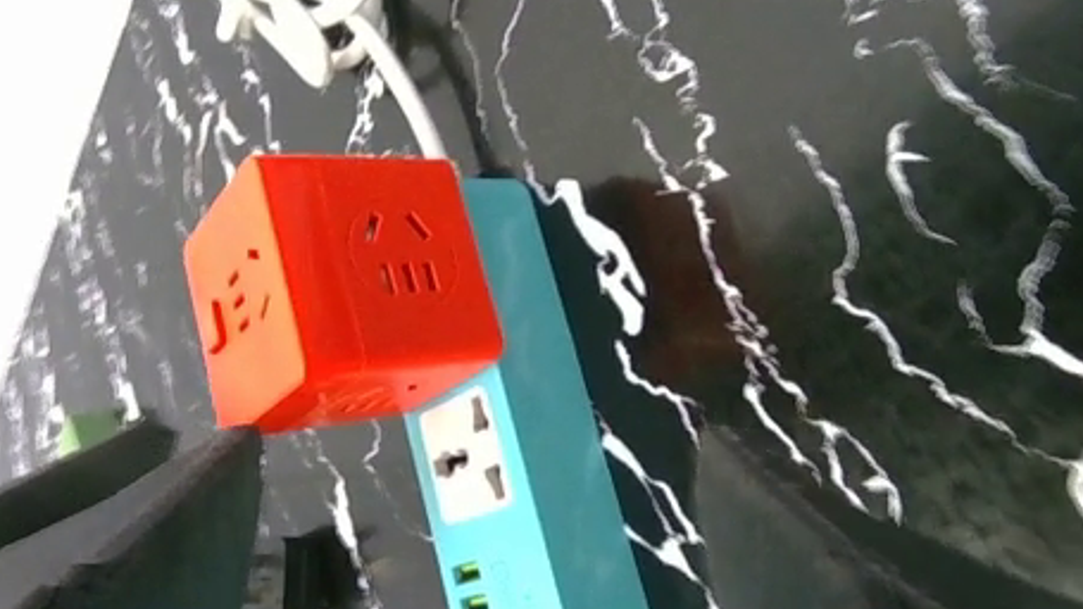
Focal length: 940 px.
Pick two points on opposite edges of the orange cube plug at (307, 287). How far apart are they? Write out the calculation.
Actual size ≈ 7.7 cm
Endpoints: (196, 311), (476, 253)
Apparent size = √((476 − 196)² + (311 − 253)²) = 286 px
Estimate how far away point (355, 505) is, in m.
0.37
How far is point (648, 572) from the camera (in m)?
0.26
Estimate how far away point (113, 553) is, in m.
0.09
